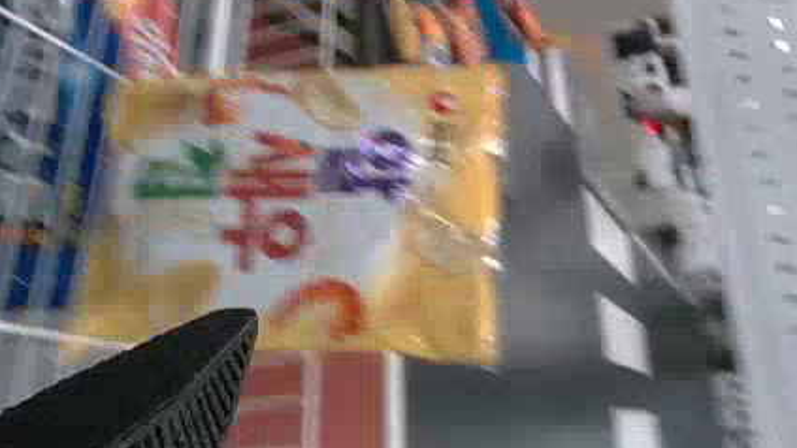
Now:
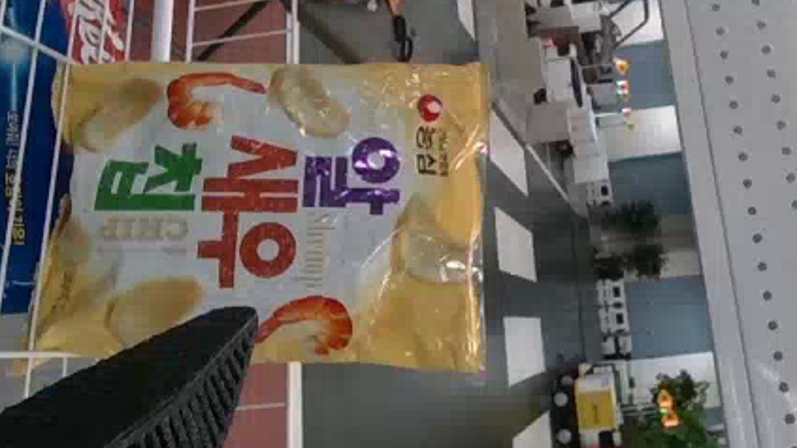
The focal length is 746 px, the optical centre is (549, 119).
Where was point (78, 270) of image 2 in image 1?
[111, 255]
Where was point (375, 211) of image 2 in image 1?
[386, 197]
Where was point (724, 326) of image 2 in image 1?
[740, 300]
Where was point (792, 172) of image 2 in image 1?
out of view
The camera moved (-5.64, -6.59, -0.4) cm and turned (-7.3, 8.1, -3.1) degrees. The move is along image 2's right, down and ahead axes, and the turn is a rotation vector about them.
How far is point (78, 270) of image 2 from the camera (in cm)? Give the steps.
Match in image 1: (111, 255)
Lens distortion: small
Corrected for the turn = (111, 255) rotated by (7.3, -8.1, 3.1) degrees = (-42, 138)
Disparity in y = 138 - 270 = -132 px
Pixels from centre = 138 - 119 = 19 px
Depth = (focal length * move down - pixels from centre * move ahead) / disparity = (746 * (-6.59) - 19 * (-0.4)) / (-132) = (-4916.14 - (-7.6)) / (-132) = -4908.54 / (-132) = 37.2 cm
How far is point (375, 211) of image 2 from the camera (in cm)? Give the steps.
Match in image 1: (386, 197)
Lens distortion: small
Corrected for the turn = (386, 197) rotated by (7.3, -8.1, 3.1) degrees = (271, 91)
Disparity in y = 91 - 211 = -120 px
Pixels from centre = 91 - 119 = -28 px
Depth = (focal length * move down - pixels from centre * move ahead) / disparity = (746 * (-6.59) - (-28) * (-0.4)) / (-120) = (-4916.14 - 11.2) / (-120) = -4927.34 / (-120) = 41.1 cm
